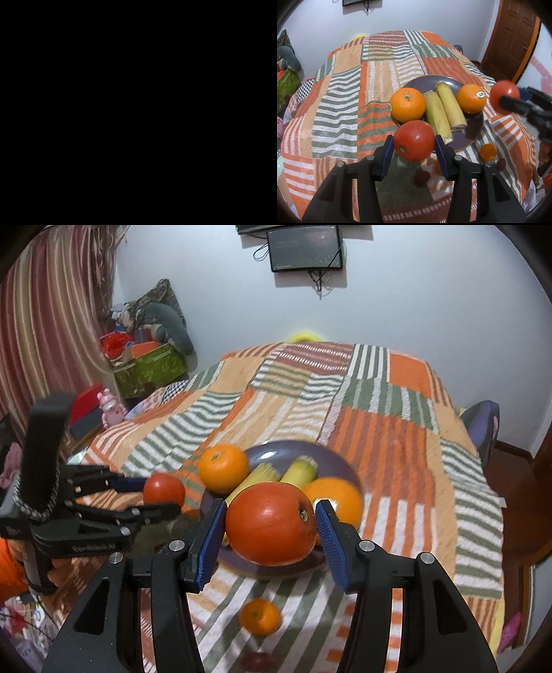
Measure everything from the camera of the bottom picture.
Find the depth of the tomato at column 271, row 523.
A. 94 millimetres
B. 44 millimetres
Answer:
A
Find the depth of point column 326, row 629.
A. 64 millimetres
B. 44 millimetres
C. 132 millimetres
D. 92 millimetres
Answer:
C
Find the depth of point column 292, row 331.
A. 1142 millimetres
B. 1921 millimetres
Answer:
A
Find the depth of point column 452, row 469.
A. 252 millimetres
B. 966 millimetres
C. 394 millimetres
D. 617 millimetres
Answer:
A
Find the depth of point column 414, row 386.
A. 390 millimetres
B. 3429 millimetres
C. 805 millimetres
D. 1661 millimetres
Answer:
A
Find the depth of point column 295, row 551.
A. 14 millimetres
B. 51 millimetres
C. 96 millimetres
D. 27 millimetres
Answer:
C
